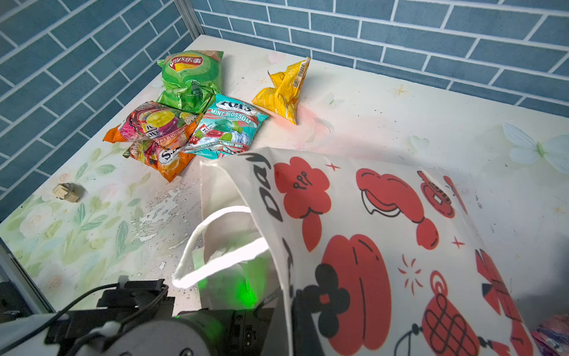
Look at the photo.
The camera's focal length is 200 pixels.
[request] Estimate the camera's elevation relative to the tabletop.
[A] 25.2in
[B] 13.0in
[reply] B
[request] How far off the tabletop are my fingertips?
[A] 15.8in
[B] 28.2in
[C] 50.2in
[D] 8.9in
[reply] D
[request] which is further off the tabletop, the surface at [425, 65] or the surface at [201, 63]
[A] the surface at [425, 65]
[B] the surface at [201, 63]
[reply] B
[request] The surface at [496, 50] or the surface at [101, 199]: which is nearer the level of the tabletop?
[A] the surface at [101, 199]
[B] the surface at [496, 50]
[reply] A
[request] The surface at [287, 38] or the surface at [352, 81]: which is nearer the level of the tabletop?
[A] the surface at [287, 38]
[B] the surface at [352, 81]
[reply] B
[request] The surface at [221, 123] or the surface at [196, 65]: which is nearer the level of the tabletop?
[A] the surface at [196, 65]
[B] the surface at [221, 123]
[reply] B
